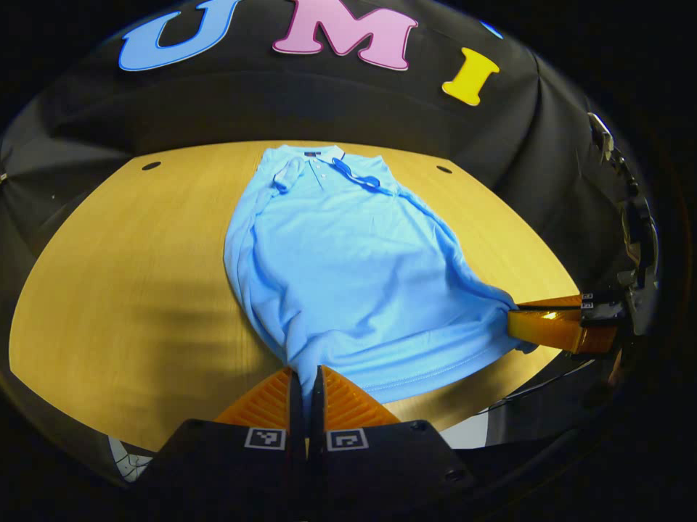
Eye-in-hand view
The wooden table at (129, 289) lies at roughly 168 millimetres from the camera.
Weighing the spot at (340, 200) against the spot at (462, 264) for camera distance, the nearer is the spot at (462, 264).
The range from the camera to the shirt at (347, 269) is 255 millimetres.
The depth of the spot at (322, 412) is 81 millimetres.
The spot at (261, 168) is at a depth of 391 millimetres.
